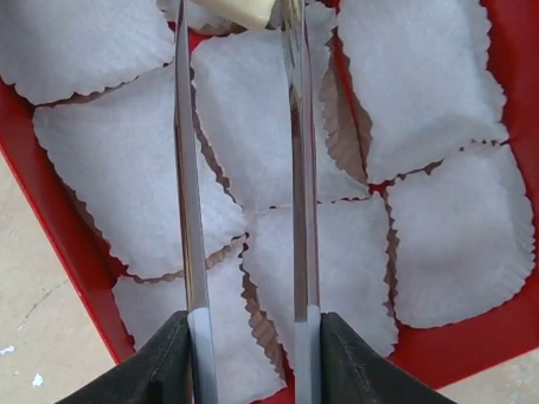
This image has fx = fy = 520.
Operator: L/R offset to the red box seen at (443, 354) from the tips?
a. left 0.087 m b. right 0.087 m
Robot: b
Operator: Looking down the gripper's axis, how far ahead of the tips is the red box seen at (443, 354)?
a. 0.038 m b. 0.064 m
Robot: a
